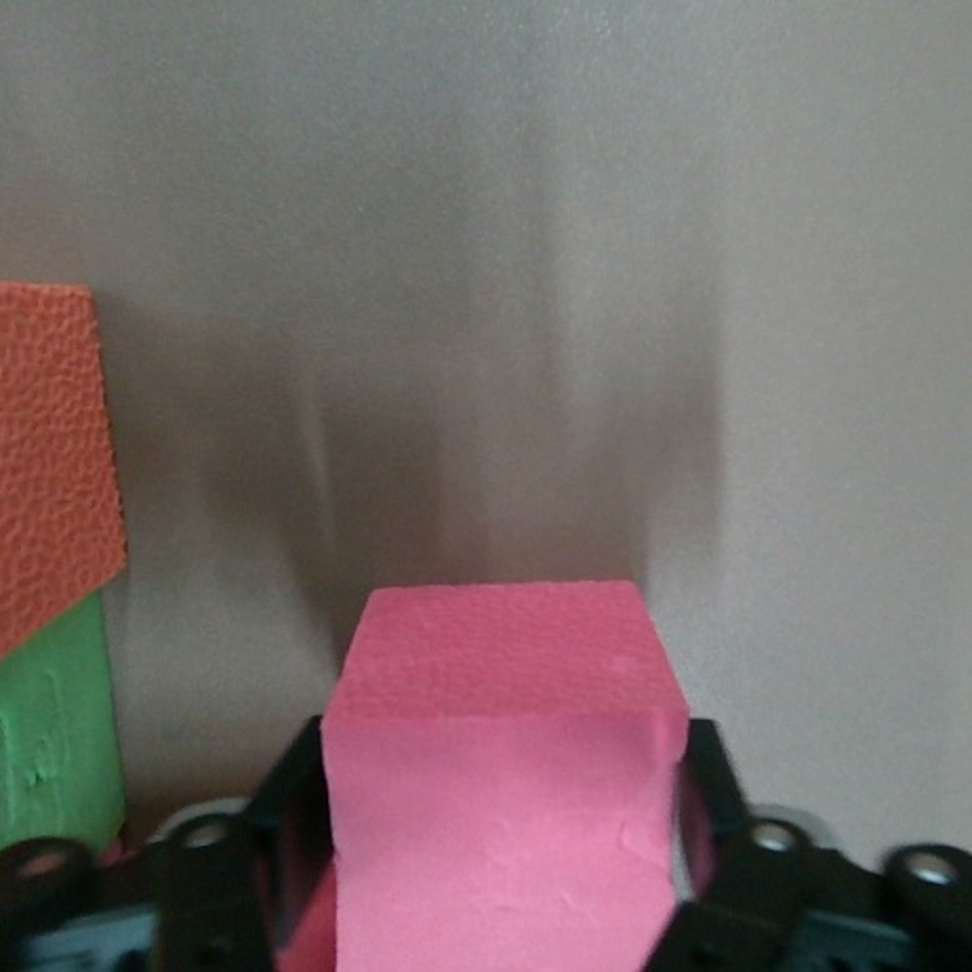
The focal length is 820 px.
Input: To place a caption next to the green block at (x=5, y=760) outside the gap between the green block at (x=5, y=760) and the gripper, should it sit to the right or left of the green block at (x=5, y=760)?
(A) right
(B) left
Output: B
Input: As the camera sees it, on which side, right or left, is the green block at (x=5, y=760) free to be touched without a sideways swipe also catching the red block at (x=505, y=720)?
(A) left
(B) right
Output: A
Input: If the image were mirrored left-to-right, which side would the red block at (x=505, y=720) be on relative to the orange block at (x=1, y=499), right or left?
(A) left
(B) right
Output: A
Input: Would pushing the orange block at (x=1, y=499) toward the gripper mean moving it rightward in the camera's view?
(A) no
(B) yes
Output: B
